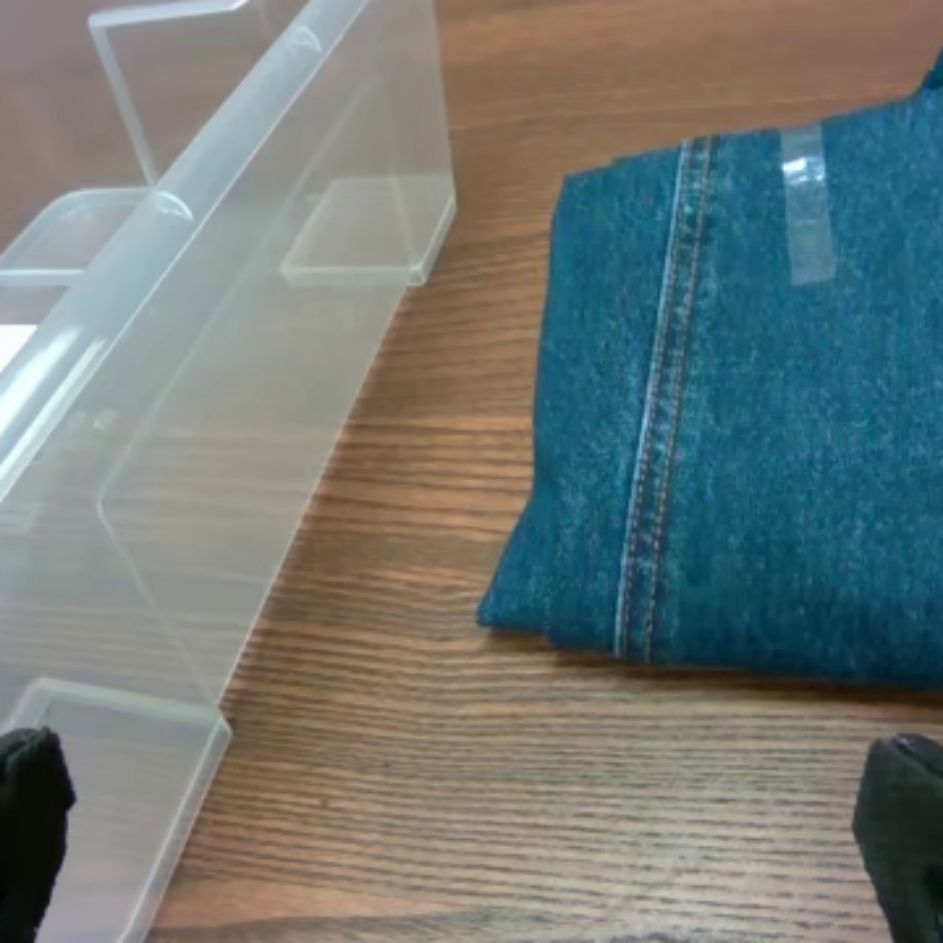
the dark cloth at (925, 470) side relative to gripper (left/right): Right.
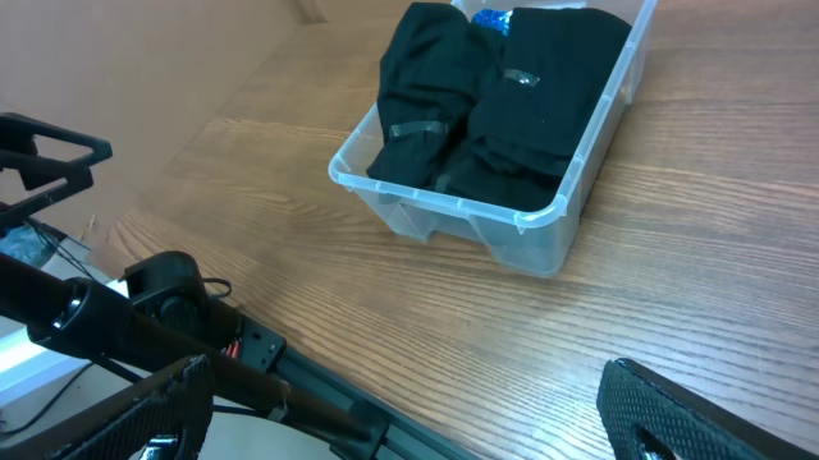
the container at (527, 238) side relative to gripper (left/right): Right.
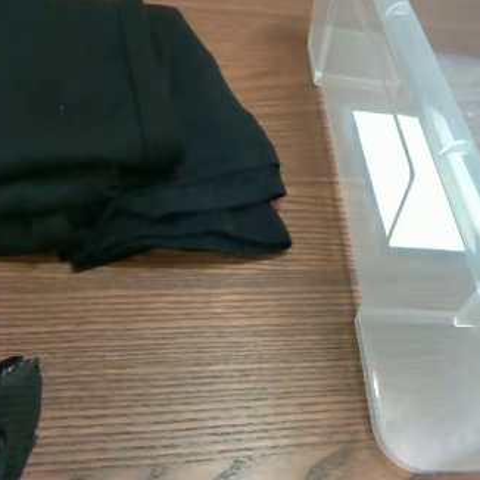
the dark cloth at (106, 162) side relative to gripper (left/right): Left.
